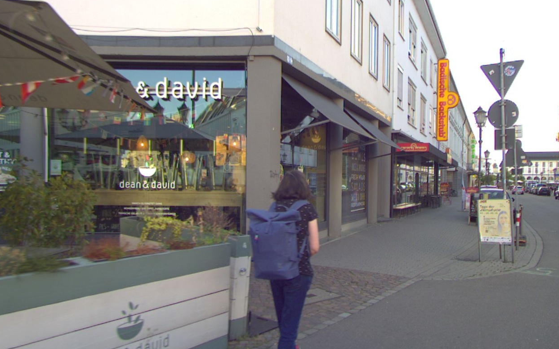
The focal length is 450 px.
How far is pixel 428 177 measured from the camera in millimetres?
29884

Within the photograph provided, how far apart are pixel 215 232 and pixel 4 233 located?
3512mm

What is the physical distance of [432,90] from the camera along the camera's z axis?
30592 millimetres

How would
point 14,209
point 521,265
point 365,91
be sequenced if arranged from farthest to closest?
point 365,91, point 521,265, point 14,209

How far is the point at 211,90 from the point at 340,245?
4.61 metres

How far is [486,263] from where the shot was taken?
8.57 meters

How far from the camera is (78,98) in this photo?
6.65 m

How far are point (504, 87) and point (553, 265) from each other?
3636mm

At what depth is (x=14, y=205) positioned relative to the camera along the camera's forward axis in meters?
5.55

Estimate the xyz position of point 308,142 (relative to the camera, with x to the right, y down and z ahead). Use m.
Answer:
(0.99, -1.04, 15.08)

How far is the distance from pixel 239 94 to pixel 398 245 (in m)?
5.12

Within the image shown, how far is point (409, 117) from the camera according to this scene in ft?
77.9

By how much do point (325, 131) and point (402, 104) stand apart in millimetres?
9846

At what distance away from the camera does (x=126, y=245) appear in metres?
5.52

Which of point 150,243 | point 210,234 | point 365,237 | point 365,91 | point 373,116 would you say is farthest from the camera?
point 373,116

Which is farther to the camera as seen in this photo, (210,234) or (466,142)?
(466,142)

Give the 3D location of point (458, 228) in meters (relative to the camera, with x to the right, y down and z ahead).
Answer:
(6.16, 1.79, 15.14)

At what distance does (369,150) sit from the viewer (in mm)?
16778

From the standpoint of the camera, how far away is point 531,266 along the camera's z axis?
8.09 meters

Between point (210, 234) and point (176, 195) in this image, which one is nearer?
point (210, 234)

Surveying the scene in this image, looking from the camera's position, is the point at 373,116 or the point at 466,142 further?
the point at 466,142

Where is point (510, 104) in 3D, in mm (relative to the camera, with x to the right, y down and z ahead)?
(4747, -1385, 9034)

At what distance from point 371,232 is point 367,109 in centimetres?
431
